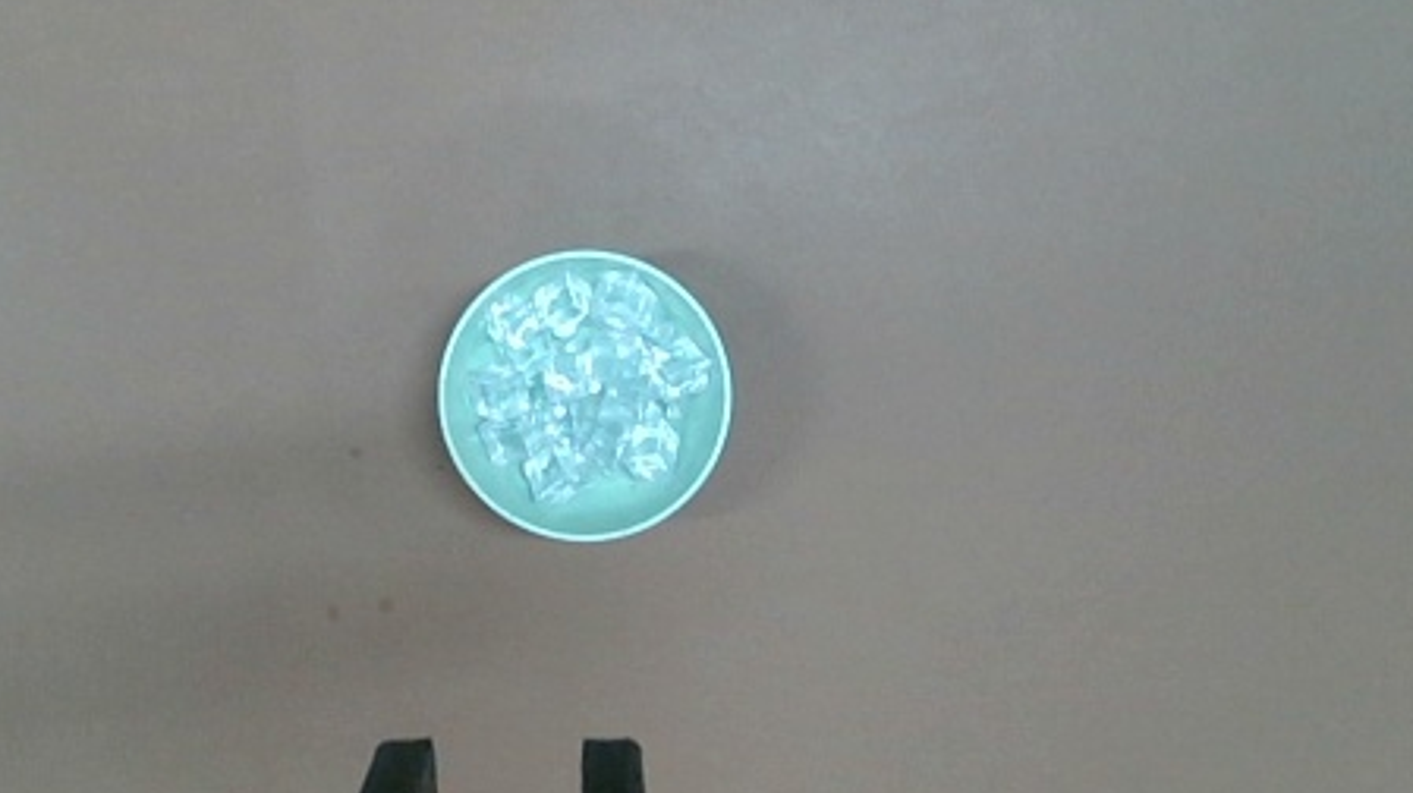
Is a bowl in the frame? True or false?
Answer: True
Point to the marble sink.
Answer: I can't see the marble sink here.
